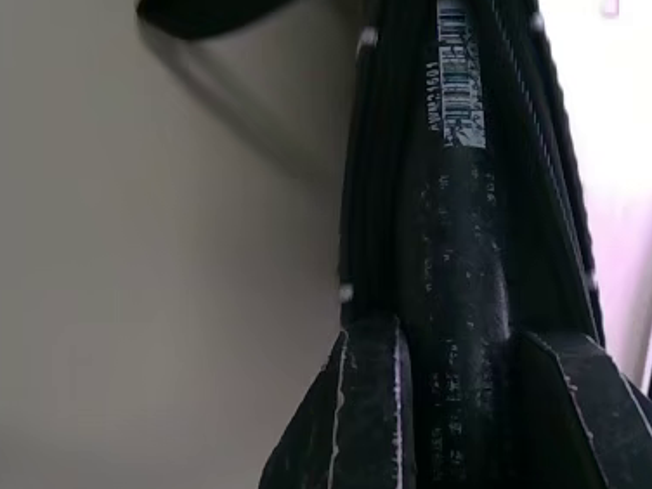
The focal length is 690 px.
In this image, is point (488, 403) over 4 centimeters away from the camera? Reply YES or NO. YES
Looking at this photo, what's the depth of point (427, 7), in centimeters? About 10.5 centimeters.
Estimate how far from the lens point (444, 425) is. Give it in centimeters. It's roughly 8.2 centimeters from the lens.
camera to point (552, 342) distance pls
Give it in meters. Point (552, 342) sits about 0.083 meters away.
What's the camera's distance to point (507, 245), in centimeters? I'd estimate 9.8 centimeters.
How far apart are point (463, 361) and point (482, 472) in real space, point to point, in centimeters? Approximately 1.4 centimeters.
